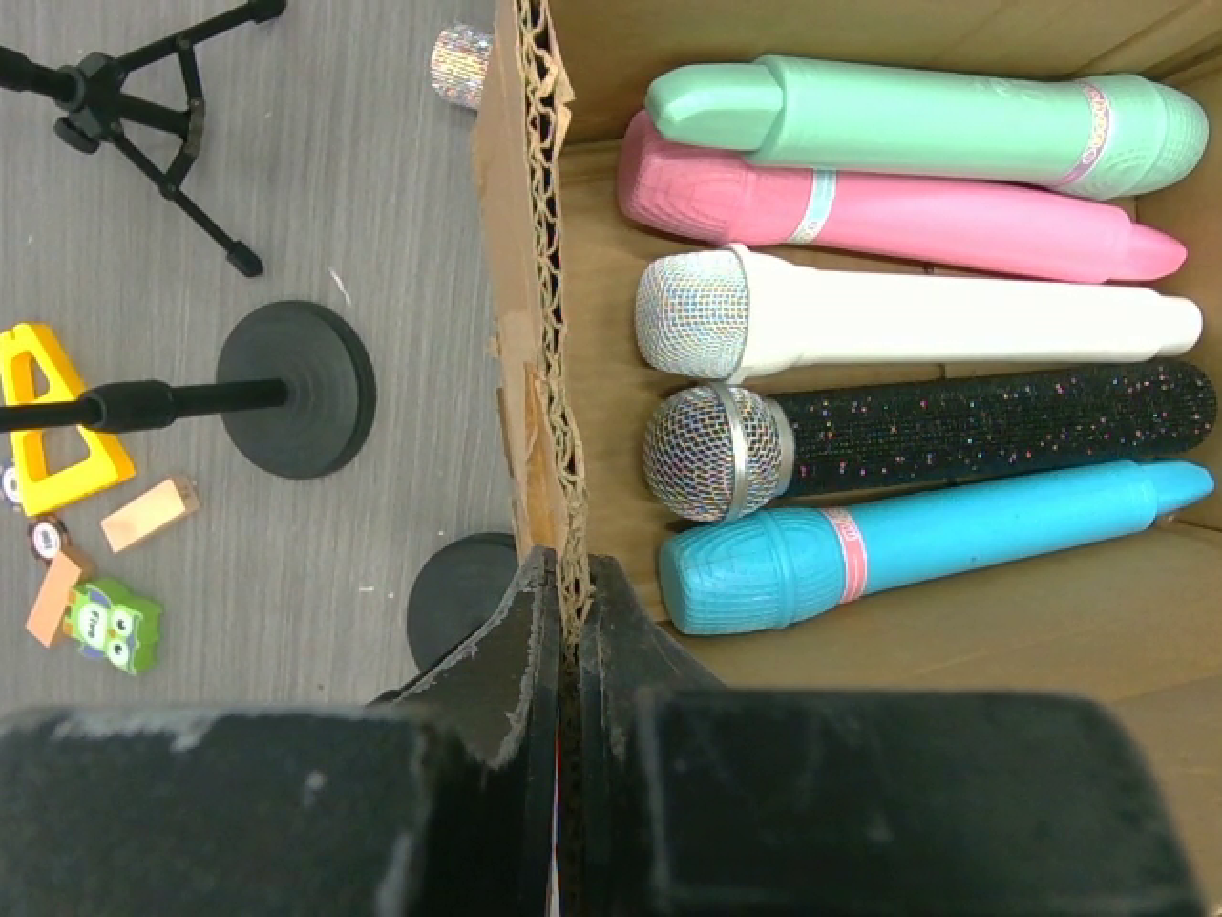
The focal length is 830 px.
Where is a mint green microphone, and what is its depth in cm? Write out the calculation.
Location: (1100, 138)
Endpoints: (923, 175), (929, 72)
Size in the image = √((929 − 923)² + (175 − 72)²) = 103 px
Physical size ≈ 3.3 cm
Distance from the camera = focal length × physical size ÷ size in the image = 830 × 3.3 ÷ 103 = 26.6 cm
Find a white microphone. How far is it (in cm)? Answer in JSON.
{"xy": [745, 316], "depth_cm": 28.0}
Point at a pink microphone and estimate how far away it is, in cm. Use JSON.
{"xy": [713, 199], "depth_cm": 27.8}
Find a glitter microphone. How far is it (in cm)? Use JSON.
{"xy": [741, 449], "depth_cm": 27.9}
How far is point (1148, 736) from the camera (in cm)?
21.1
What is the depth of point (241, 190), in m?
0.508
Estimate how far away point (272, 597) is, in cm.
54.3
